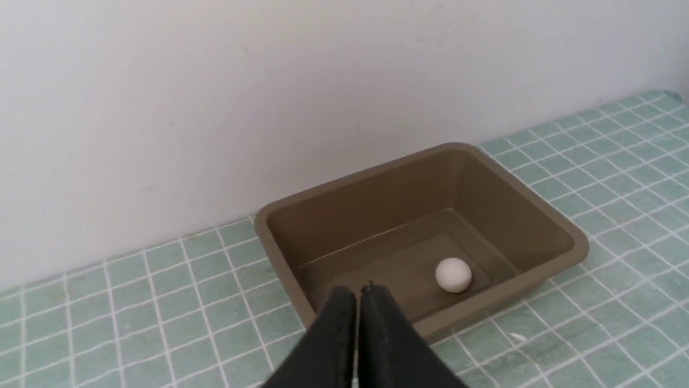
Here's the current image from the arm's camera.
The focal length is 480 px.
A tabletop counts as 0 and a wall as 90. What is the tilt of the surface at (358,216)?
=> Roughly 86 degrees
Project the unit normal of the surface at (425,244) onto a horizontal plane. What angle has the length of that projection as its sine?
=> Roughly 1 degree
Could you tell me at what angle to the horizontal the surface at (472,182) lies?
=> Roughly 84 degrees
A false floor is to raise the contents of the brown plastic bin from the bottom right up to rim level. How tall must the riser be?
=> Roughly 9 cm
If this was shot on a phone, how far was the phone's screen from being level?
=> Roughly 51 degrees
